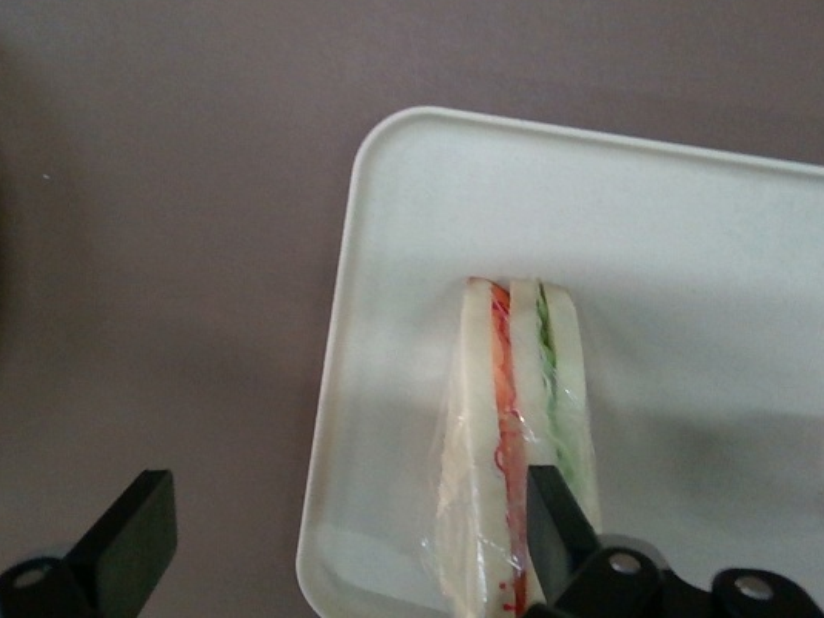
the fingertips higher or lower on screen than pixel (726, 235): lower
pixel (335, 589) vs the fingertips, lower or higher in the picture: lower
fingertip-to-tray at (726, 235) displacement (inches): right 6.1; up 1.8; forward 3.8
